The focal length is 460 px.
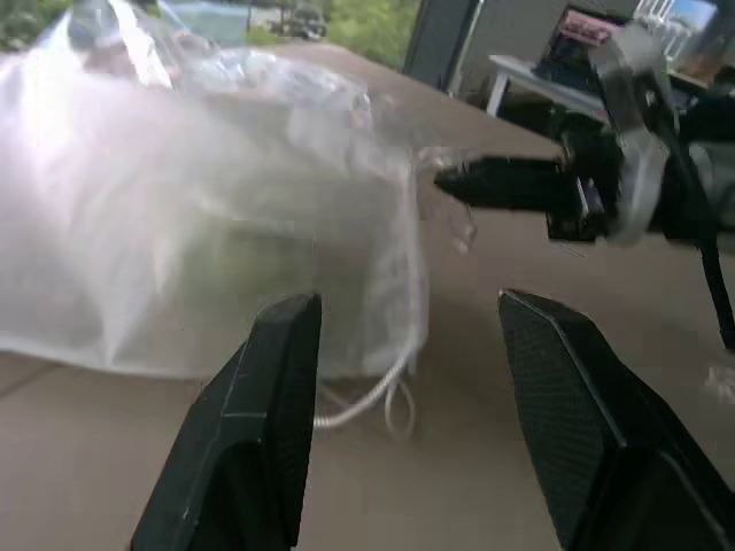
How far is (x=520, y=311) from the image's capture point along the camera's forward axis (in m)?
0.09

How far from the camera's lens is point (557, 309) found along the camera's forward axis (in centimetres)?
8.3

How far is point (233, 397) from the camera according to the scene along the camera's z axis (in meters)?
0.07

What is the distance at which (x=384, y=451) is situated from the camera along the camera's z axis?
19.3cm

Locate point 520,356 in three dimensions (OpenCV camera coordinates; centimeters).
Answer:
(3.1, 1.5, 9.1)

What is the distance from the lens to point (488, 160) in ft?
0.81

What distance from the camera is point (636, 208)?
215 mm

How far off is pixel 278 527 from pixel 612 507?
0.156 feet

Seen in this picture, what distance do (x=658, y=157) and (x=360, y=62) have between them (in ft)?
2.19

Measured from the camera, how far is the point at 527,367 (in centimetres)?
8.7

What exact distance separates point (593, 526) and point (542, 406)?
0.065 feet

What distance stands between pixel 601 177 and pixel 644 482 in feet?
0.65

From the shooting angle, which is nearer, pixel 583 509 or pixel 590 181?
pixel 583 509

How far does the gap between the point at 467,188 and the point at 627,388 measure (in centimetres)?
19.1

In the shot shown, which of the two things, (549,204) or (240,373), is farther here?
(549,204)

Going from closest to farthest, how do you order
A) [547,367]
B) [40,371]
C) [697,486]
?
[697,486] → [547,367] → [40,371]

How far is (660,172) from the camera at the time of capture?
0.21 metres

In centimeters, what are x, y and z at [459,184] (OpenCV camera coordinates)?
(4.9, -5.2, 24.5)

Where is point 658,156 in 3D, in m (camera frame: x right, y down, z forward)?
(0.134, -0.057, 0.207)

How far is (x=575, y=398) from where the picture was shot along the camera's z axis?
68 millimetres

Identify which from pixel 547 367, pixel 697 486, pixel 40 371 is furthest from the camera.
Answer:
pixel 40 371

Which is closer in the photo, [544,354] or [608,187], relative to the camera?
[544,354]
